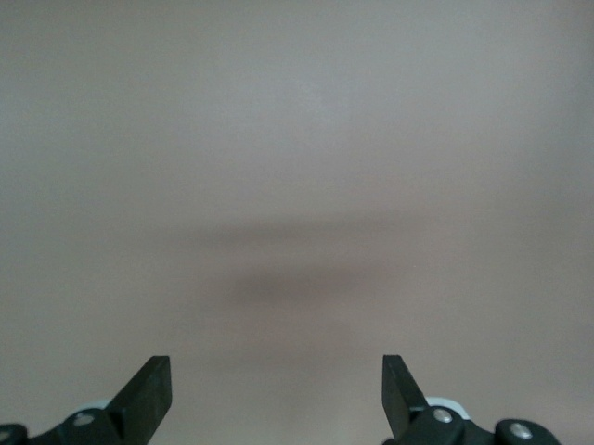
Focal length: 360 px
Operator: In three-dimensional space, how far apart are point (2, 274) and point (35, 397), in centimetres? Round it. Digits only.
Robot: 22
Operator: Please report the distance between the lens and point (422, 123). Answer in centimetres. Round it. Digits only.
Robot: 54
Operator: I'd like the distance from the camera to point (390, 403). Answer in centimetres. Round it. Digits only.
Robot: 14
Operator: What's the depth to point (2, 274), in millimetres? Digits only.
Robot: 570
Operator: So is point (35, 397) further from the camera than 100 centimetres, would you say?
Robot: No.
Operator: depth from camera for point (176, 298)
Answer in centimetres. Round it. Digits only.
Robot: 58
